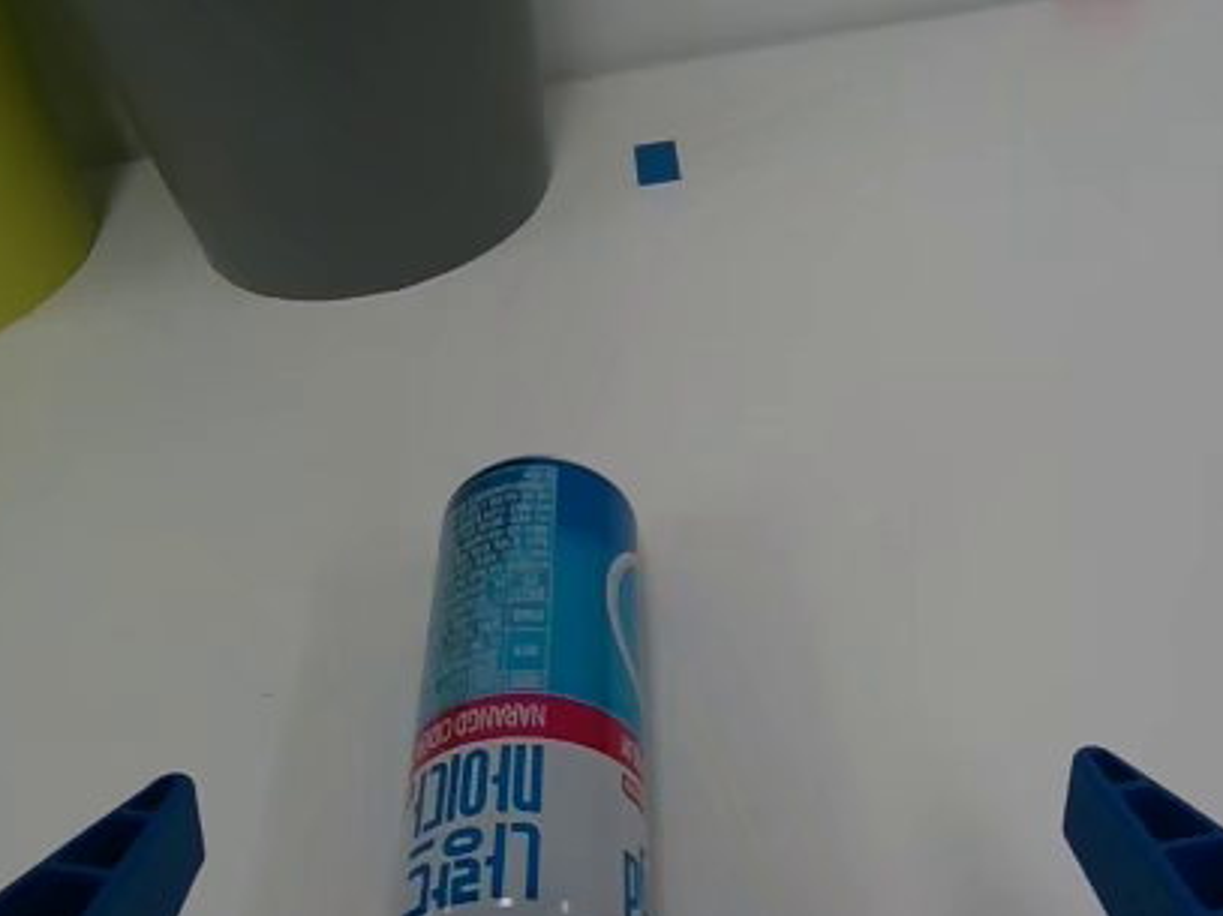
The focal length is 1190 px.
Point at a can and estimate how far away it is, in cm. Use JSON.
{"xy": [527, 803], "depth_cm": 23.1}
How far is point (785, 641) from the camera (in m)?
0.318
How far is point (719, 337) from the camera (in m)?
0.422
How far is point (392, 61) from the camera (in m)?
0.415
